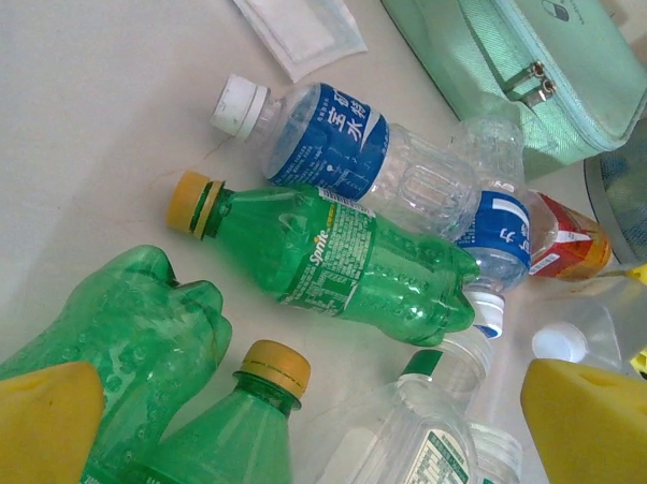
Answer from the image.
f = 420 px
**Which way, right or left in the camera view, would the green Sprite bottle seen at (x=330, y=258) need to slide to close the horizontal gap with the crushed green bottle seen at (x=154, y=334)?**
left

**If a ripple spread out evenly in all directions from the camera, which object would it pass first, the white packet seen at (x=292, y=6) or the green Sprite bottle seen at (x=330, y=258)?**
the green Sprite bottle

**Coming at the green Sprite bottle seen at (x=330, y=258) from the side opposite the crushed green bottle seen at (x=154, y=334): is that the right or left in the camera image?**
right

